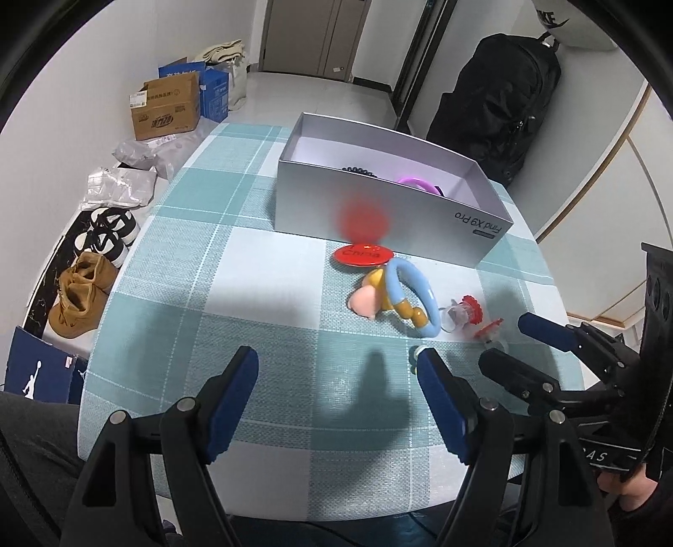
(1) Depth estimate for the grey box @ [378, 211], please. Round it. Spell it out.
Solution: Seventeen centimetres.
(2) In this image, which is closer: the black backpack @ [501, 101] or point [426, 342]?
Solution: Point [426, 342].
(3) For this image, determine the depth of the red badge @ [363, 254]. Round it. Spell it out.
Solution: Seventeen centimetres.
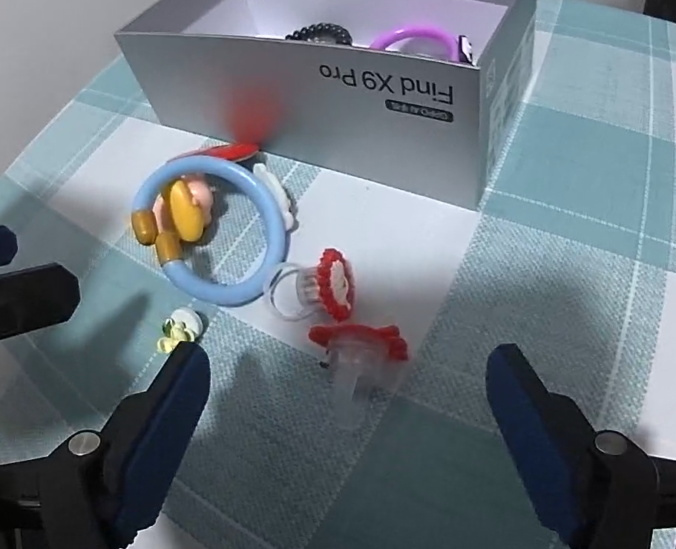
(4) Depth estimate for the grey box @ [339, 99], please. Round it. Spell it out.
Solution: Fifteen centimetres.
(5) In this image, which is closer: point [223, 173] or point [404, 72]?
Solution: Point [404, 72].
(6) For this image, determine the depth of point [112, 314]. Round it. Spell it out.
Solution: Seventeen centimetres.
